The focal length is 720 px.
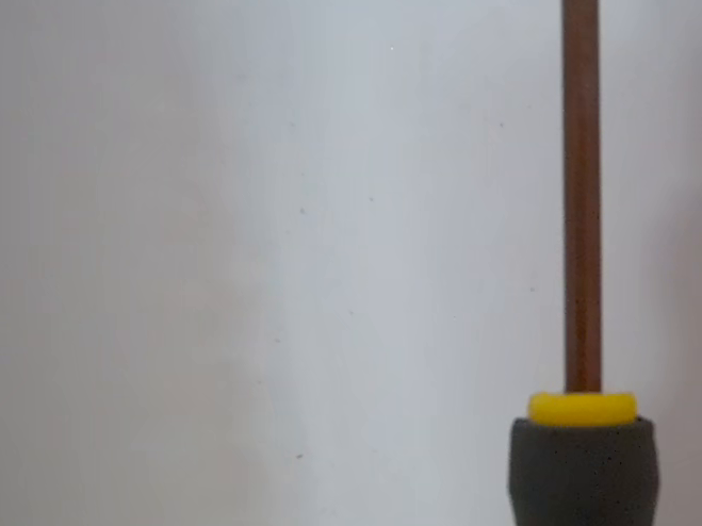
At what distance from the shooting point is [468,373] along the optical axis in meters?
0.133

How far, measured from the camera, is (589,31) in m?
0.089

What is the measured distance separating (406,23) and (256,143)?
35 millimetres

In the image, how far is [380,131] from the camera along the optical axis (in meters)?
0.144

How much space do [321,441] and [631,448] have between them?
76 mm

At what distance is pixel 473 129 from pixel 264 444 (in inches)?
2.64

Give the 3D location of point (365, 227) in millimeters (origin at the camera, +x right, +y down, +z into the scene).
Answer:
(4, -6, 142)

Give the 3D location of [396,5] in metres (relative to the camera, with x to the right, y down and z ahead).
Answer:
(0.010, -0.045, 0.145)

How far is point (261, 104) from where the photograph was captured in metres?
0.148

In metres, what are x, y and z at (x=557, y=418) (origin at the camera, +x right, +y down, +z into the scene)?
(0.023, 0.017, 0.078)

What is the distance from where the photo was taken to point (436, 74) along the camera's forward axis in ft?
0.465

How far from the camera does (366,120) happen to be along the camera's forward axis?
0.474 ft

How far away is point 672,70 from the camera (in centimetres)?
12.4

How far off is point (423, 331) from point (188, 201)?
0.045m

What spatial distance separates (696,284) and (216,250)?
87mm

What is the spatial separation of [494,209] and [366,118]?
29 millimetres

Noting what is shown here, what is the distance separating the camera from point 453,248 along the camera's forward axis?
0.137 m

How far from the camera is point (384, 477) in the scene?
13.6 cm
